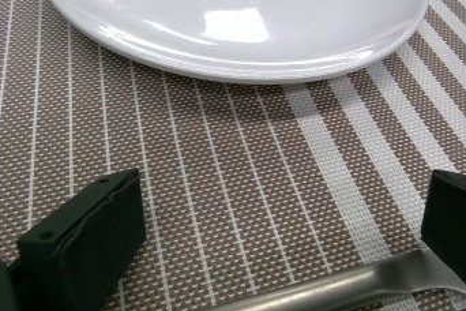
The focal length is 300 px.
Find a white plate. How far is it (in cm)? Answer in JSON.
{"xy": [237, 41], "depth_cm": 14.3}
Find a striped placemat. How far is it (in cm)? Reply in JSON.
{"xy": [286, 168], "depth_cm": 11.4}
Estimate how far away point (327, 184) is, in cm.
11.2
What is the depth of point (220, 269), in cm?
9.4
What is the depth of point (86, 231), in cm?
6.0
